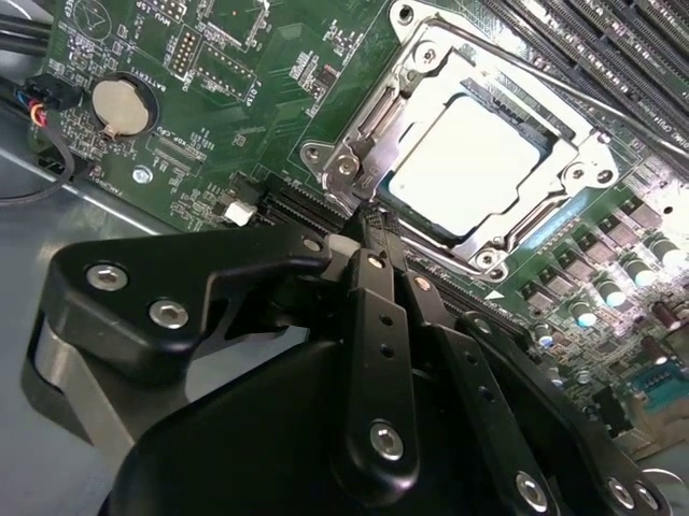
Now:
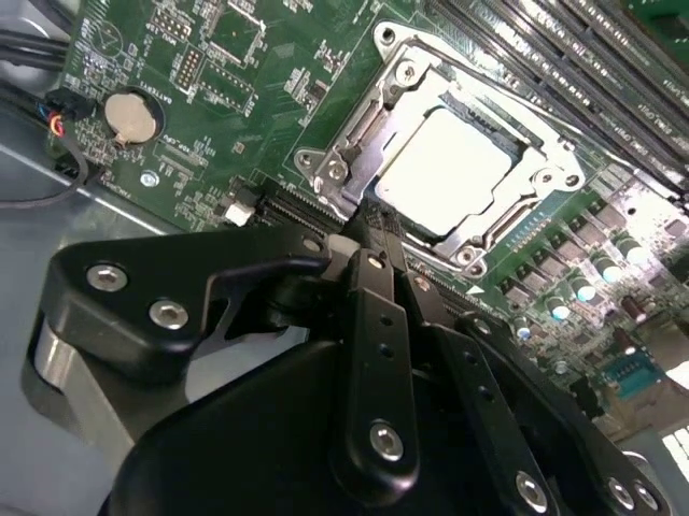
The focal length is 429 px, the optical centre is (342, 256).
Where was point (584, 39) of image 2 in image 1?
[625, 17]
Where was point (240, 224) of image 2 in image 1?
[241, 223]
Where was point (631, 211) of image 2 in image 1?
[667, 209]
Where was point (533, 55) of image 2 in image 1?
[567, 36]
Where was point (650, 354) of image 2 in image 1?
[681, 363]
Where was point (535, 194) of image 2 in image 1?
[564, 191]
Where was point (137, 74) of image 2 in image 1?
[127, 59]
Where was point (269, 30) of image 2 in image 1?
[274, 9]
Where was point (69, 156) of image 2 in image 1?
[53, 149]
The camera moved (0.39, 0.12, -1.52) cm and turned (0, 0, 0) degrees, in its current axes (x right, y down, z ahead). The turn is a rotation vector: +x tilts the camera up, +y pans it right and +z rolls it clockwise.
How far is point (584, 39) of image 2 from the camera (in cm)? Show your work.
In image 1: (625, 17)
Lens distortion: small
Corrected for the turn = (625, 17) rotated by (0, 0, 0) degrees = (625, 17)
Disparity in x = 625 - 584 = 41 px
Pixels from centre = 625 - 342 = 283 px
Depth = (focal length × move right - pixels from centre × move ahead) / disparity = (429 × 0.39 - 283 × (-1.52)) / 41 = (167.31 - (-430.16)) / 41 = 597.47 / 41 = 14.6 cm
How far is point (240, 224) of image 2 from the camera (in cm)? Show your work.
In image 1: (241, 223)
Lens distortion: small
Corrected for the turn = (241, 223) rotated by (0, 0, 0) degrees = (241, 223)
Disparity in x = 241 - 240 = 1 px, too small to triangulate
Estimated depth ≈ 17.4 cm
